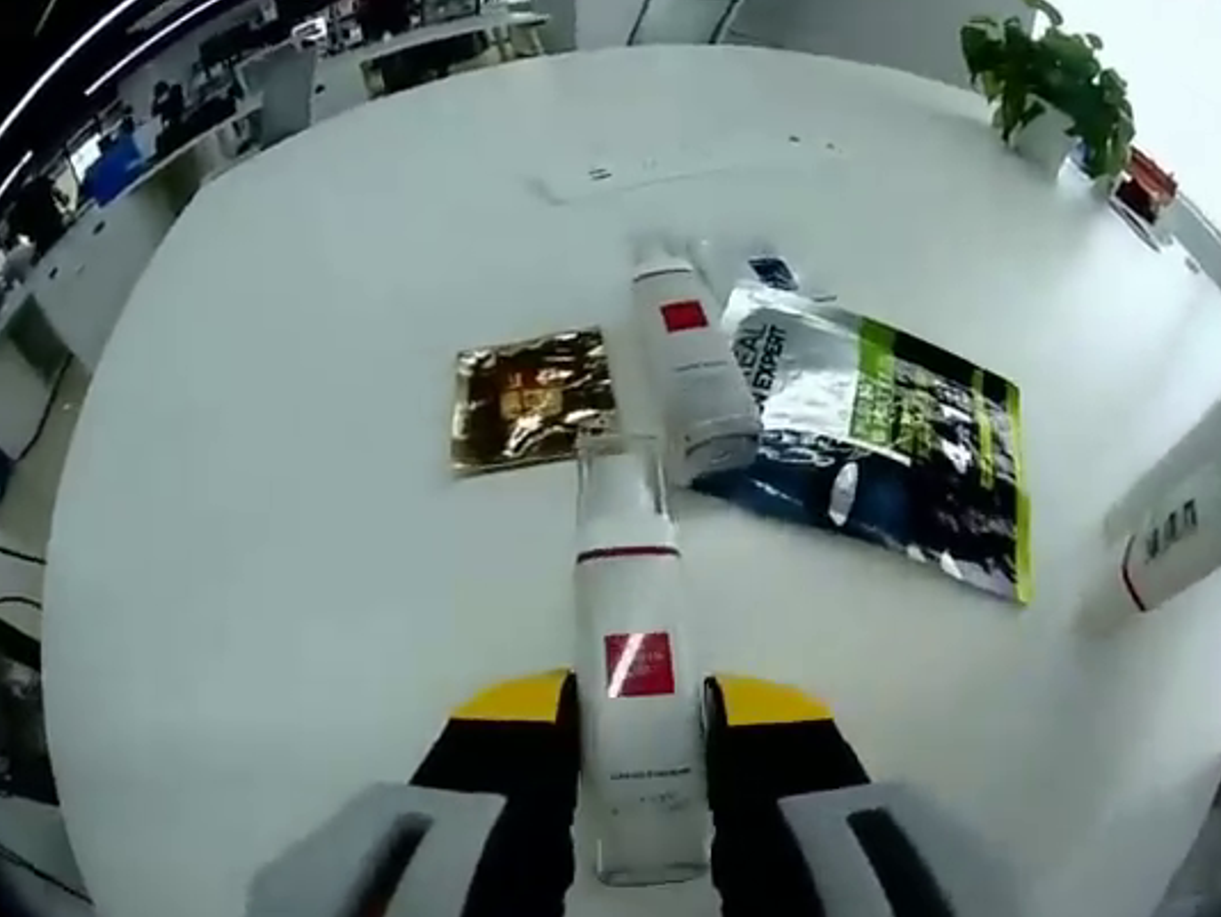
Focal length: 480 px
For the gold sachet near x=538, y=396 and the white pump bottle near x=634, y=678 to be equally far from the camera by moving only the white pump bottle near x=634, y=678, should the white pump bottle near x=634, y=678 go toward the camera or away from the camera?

away from the camera

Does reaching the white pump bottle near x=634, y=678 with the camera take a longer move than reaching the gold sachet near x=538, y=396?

no

